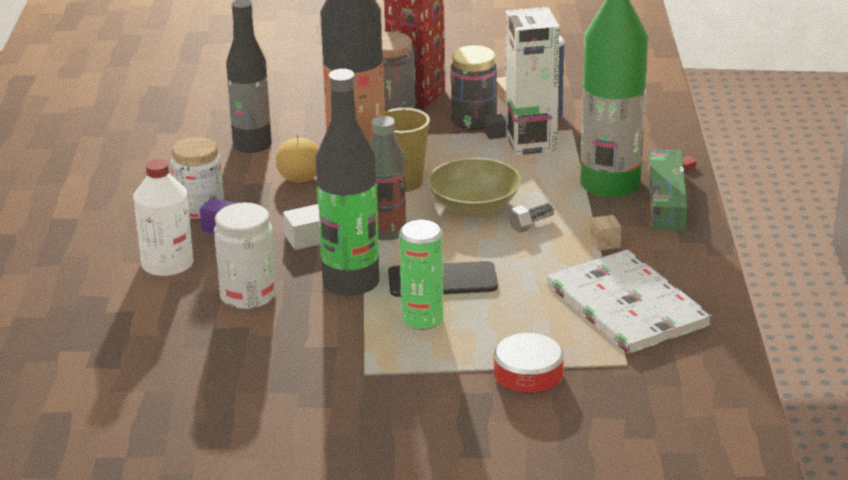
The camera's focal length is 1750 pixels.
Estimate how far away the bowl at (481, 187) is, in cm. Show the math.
True span ≈ 12.8 cm
Edges: (429, 187), (519, 187)
Span in the image = 519 - 429 = 90 px
Depth = focal length * true span / span in the image = 1750 * 12.8 / 90 = 248.9 cm
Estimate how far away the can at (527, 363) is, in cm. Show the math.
True span ≈ 8.4 cm
Edges: (493, 363), (563, 363)
Span in the image = 563 - 493 = 70 px
Depth = focal length * true span / span in the image = 1750 * 8.4 / 70 = 210.0 cm
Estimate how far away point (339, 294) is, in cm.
229.4
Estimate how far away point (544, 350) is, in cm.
211.3
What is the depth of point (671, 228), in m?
2.424
